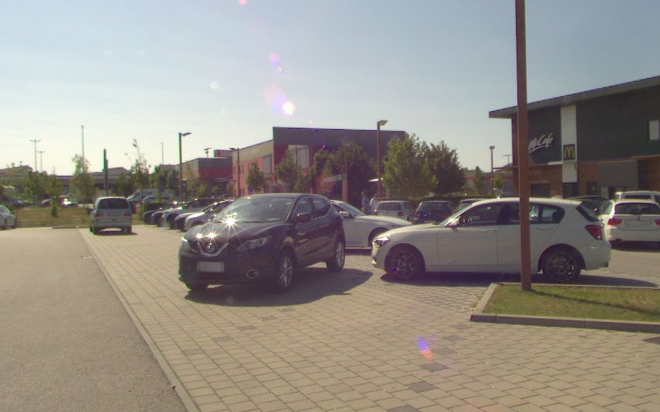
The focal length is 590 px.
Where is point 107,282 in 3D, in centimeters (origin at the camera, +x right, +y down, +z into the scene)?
(-418, 137, 1122)

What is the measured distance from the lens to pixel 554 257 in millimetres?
9823

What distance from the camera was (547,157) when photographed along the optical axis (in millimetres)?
51697

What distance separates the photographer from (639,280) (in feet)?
34.6

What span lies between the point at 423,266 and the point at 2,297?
23.0 feet

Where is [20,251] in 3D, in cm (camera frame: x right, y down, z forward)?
(-913, 128, 1768)

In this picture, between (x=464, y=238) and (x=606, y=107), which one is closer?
(x=464, y=238)

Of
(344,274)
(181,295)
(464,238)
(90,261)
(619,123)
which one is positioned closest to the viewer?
(181,295)

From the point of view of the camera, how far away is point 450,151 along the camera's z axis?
58.7 m

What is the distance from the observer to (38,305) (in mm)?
8640

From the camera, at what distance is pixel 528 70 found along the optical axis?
8543 millimetres

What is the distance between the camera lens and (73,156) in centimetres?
7232

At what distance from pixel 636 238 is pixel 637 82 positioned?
99.0ft

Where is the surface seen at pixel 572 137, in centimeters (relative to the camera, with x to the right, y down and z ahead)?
(2062, -560, 4917)

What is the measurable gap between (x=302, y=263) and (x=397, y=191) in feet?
81.6

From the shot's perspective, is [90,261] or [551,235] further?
[90,261]

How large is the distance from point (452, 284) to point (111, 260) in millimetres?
9424

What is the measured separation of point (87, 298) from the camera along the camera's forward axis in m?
9.26

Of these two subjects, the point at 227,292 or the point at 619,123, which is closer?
the point at 227,292

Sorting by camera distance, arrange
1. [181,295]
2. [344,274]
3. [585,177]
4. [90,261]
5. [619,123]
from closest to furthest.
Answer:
1. [181,295]
2. [344,274]
3. [90,261]
4. [619,123]
5. [585,177]

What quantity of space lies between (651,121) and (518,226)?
39.0 m

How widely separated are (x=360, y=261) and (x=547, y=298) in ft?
20.2

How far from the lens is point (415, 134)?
115 feet
